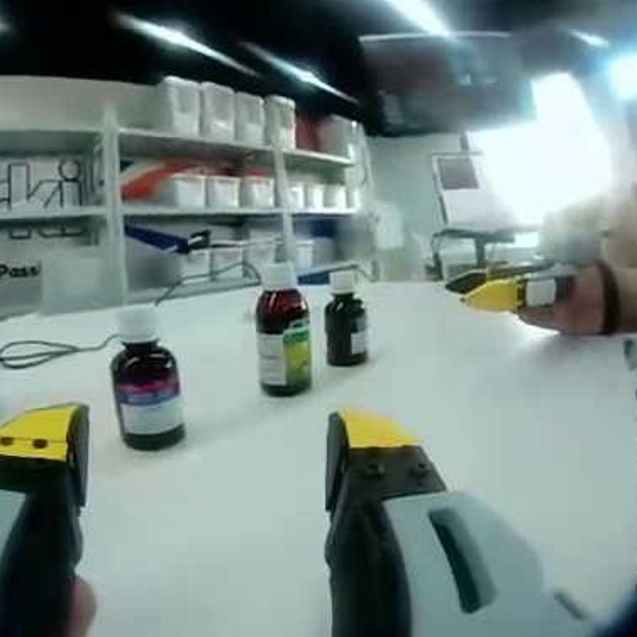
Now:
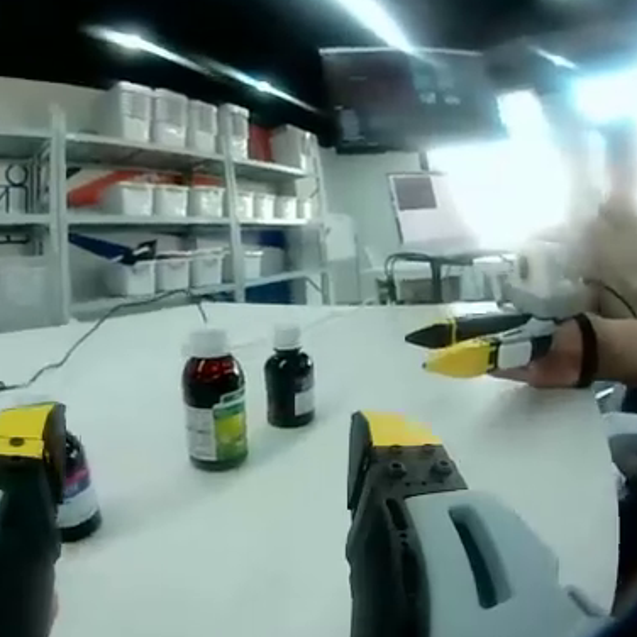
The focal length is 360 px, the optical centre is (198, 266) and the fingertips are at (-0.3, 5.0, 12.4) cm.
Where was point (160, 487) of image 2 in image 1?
[231, 409]
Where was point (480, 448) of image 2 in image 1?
[512, 392]
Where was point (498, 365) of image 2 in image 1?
[527, 302]
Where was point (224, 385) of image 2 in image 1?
[293, 314]
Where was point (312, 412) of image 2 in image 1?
[366, 353]
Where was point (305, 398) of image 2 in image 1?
[360, 339]
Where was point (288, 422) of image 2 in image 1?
[345, 361]
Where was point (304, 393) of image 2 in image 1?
[359, 334]
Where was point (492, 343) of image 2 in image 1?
[519, 280]
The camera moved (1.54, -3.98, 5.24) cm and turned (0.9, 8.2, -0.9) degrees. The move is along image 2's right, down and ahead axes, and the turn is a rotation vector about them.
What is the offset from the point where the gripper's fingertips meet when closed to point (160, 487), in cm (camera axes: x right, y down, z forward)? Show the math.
Same point in image 1: (231, 409)
Lens distortion: too large to triangulate
Estimated depth ≈ 22.7 cm
Right of the camera ≈ -2.8 cm
Down from the camera ≈ 16.1 cm
From the fingertips = (right, down, depth) − fingertips = (-2.8, 16.1, 22.7) − (-0.3, 5.0, 12.4) = (-2.5, 11.1, 10.3) cm
Between the fingers? no
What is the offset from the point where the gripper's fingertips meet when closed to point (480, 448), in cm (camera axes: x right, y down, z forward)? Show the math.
Same point in image 1: (512, 392)
Lens distortion: too large to triangulate
Estimated depth ≈ 18.9 cm
Right of the camera ≈ 22.1 cm
Down from the camera ≈ 14.2 cm
From the fingertips = (right, down, depth) − fingertips = (22.1, 14.2, 18.9) − (-0.3, 5.0, 12.4) = (22.4, 9.2, 6.5) cm
Between the fingers? no
